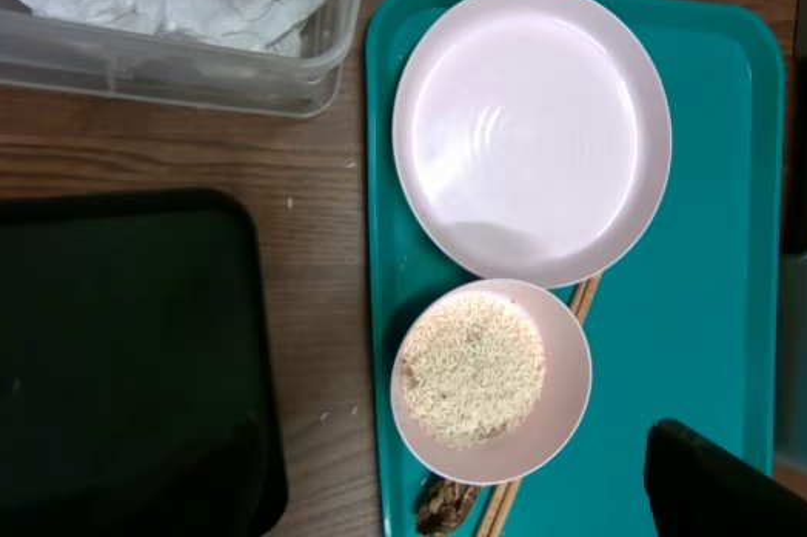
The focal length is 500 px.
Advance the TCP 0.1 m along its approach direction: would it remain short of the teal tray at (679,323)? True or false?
True.
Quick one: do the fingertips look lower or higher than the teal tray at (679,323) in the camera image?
Lower.
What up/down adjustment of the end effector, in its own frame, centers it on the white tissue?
Up 0.073 m.
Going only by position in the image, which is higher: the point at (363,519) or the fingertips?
The fingertips.
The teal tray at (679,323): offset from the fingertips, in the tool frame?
Right 0.166 m / down 0.133 m / forward 0.242 m.
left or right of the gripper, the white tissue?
Left.
